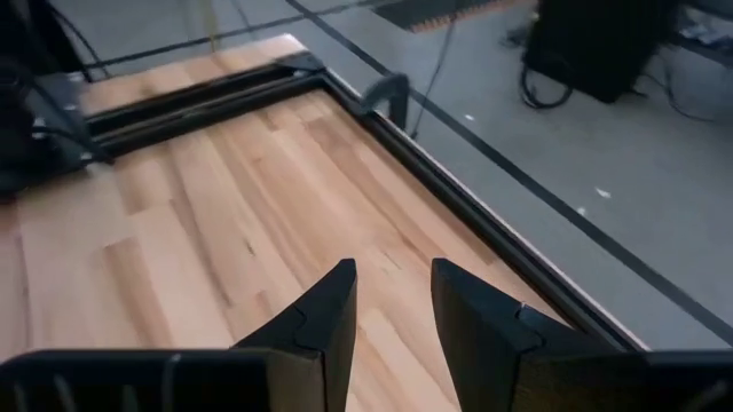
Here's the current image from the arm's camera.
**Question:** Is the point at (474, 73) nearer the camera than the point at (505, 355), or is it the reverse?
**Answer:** point at (505, 355)

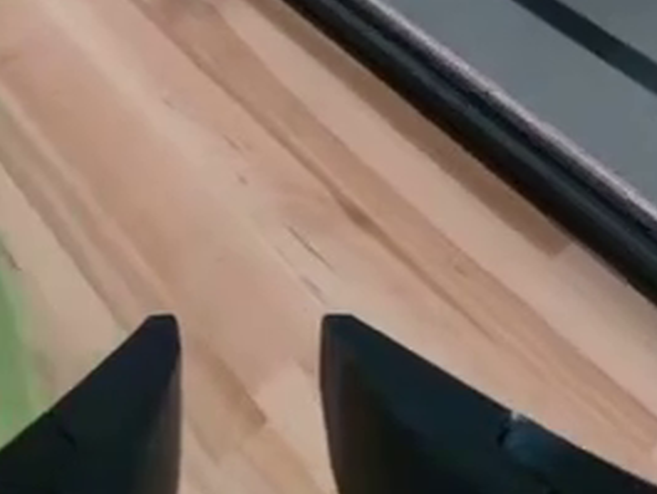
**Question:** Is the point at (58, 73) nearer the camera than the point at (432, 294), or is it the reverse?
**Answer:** point at (432, 294)

